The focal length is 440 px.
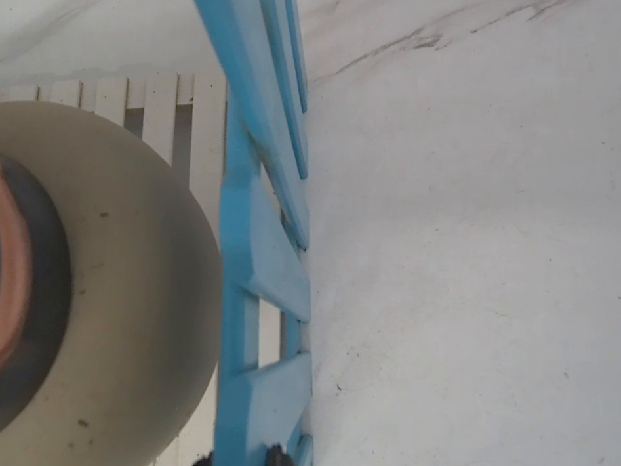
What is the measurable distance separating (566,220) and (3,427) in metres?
0.257

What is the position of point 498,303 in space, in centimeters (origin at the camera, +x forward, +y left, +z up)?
(23.9, -9.2, -3.3)

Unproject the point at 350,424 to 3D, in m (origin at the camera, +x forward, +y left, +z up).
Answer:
(0.229, -0.018, -0.090)

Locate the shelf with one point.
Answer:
(264,258)

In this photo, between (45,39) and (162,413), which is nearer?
(162,413)

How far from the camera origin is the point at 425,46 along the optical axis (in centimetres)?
27.1

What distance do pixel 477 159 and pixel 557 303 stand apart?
0.078 metres

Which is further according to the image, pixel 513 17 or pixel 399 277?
pixel 513 17

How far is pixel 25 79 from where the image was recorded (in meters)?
0.272

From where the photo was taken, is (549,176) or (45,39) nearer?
(549,176)

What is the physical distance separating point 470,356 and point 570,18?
18.5 cm

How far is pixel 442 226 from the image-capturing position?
9.79 inches

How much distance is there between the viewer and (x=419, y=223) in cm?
24.9

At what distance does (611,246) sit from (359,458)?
0.522ft

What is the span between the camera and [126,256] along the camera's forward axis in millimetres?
113

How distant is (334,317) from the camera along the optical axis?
24.0 cm

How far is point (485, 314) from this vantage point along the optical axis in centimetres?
23.9

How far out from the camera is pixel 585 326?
0.236m
